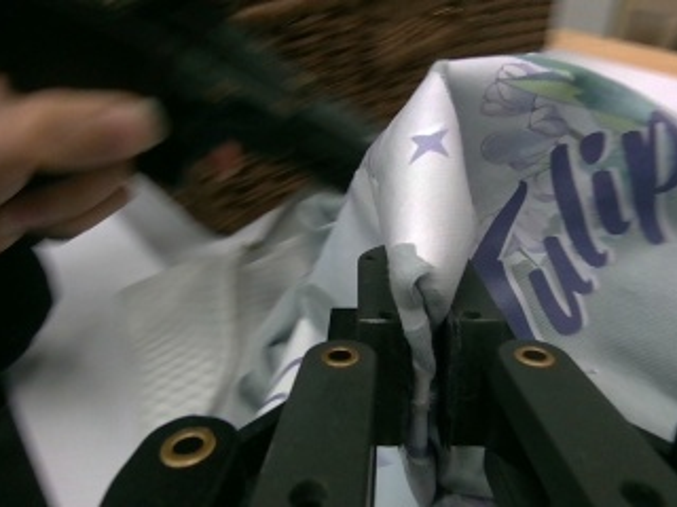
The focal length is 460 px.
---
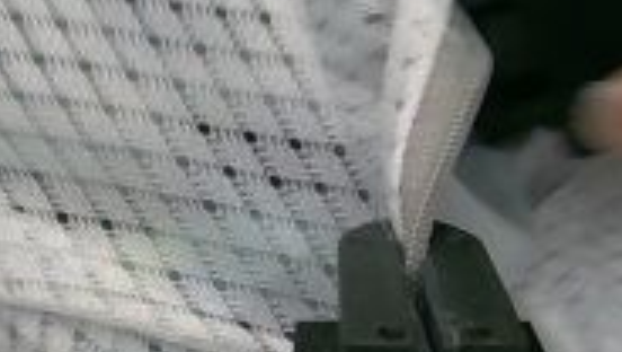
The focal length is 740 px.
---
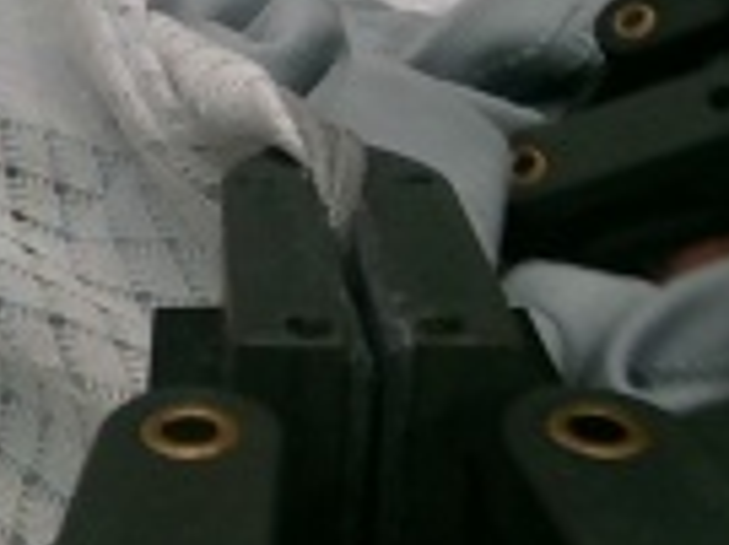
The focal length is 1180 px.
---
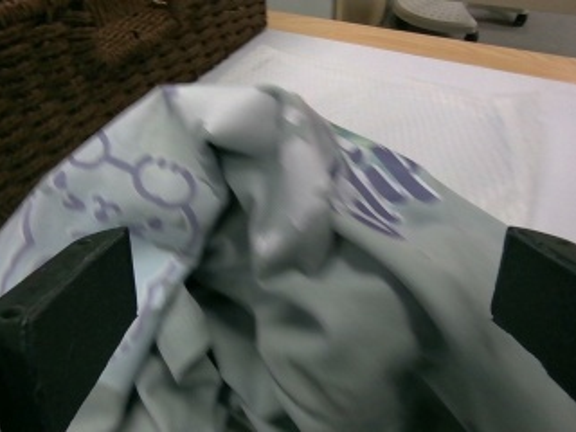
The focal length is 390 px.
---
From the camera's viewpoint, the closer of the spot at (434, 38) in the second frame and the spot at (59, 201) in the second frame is the spot at (434, 38) in the second frame.
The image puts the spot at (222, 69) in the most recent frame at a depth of 15.1 inches.
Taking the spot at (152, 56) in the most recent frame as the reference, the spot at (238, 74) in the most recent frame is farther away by 2.3 inches.
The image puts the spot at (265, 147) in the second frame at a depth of 4.5 inches.
